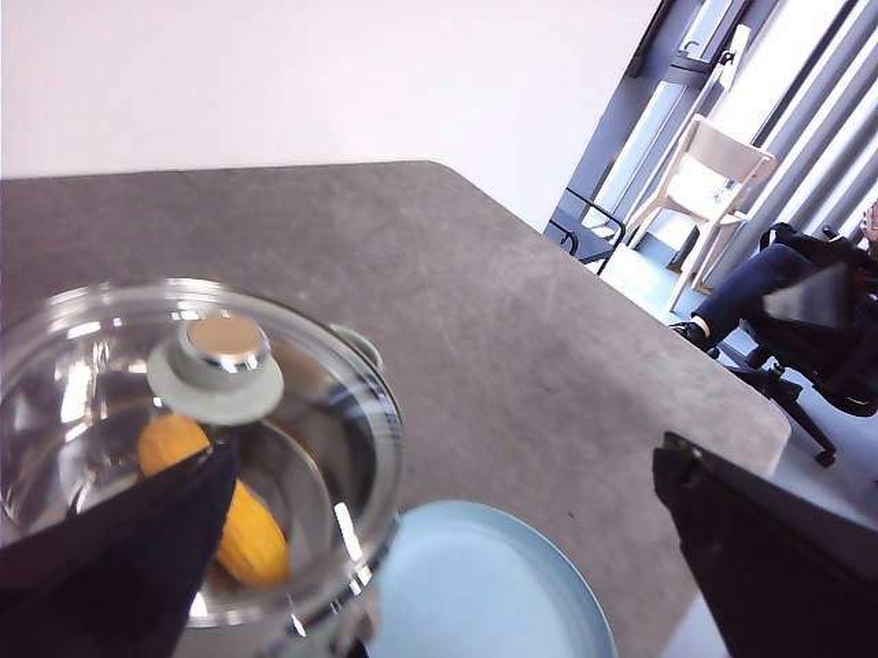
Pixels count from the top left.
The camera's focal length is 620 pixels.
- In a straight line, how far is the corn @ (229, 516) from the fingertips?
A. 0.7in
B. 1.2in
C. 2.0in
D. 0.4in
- C
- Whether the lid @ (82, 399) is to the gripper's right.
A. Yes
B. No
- B
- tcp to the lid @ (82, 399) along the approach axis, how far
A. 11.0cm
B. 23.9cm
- B
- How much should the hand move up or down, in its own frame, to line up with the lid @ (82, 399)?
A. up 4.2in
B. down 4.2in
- B
